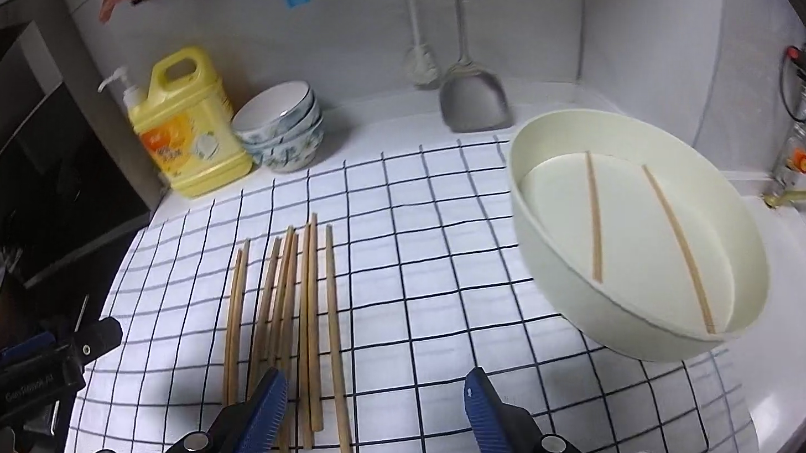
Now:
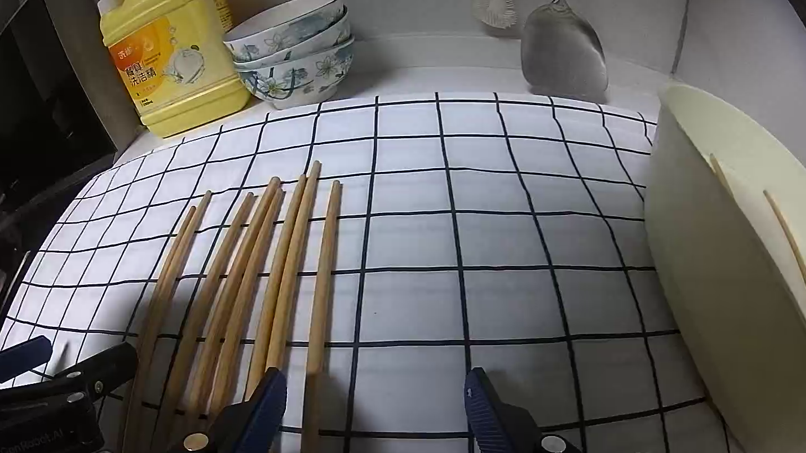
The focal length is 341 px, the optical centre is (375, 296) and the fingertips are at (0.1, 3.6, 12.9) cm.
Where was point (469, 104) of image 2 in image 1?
[403, 158]
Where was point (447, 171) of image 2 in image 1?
[392, 208]
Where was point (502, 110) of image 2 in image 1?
[425, 158]
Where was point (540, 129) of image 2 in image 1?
[451, 167]
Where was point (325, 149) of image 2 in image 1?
[316, 203]
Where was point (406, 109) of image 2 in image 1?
[364, 168]
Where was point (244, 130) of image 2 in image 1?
[260, 193]
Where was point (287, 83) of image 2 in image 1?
[283, 158]
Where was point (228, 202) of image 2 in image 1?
[262, 244]
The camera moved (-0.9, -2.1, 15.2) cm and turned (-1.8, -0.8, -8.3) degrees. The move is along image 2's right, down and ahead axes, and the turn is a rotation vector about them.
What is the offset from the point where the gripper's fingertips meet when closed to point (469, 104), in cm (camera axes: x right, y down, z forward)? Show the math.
In image 1: (403, 158)
Lens distortion: too large to triangulate
Depth ≈ 22.5 cm
Right of the camera ≈ 7.2 cm
Down from the camera ≈ -14.8 cm
From the fingertips = (right, down, depth) − fingertips = (7.2, -14.8, 22.5) − (0.1, 3.6, 12.9) = (7.1, -18.4, 9.6) cm
Between the fingers? no
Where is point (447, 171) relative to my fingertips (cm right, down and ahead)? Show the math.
In image 1: (392, 208)
Lens distortion: too large to triangulate
Depth ≈ 20.1 cm
Right of the camera ≈ 4.6 cm
Down from the camera ≈ -7.9 cm
From the fingertips = (right, down, depth) − fingertips = (4.6, -7.9, 20.1) − (0.1, 3.6, 12.9) = (4.5, -11.5, 7.2) cm
Between the fingers? no
